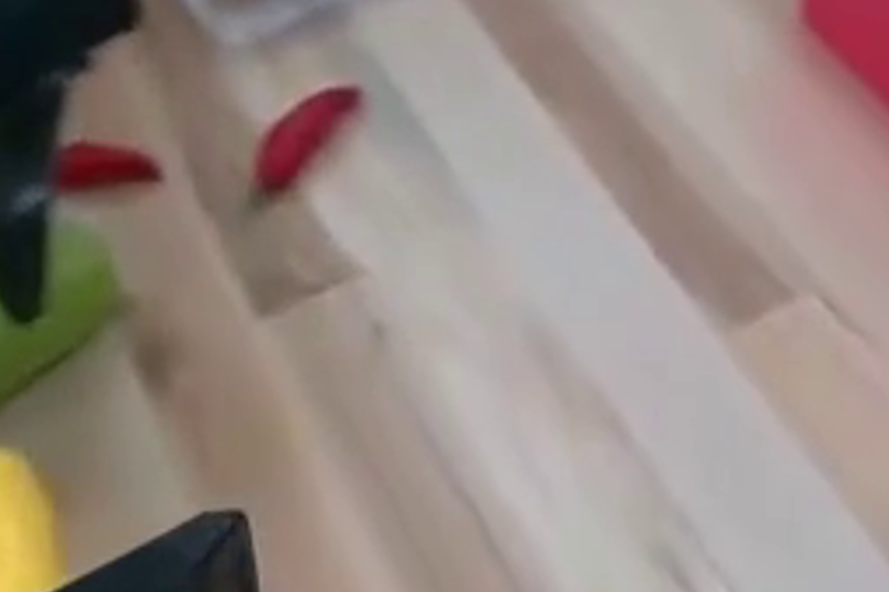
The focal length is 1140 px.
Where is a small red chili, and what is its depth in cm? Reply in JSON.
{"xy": [299, 134], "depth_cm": 42.1}
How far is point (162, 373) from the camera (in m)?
0.379
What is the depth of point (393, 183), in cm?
41.8
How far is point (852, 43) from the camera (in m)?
0.425
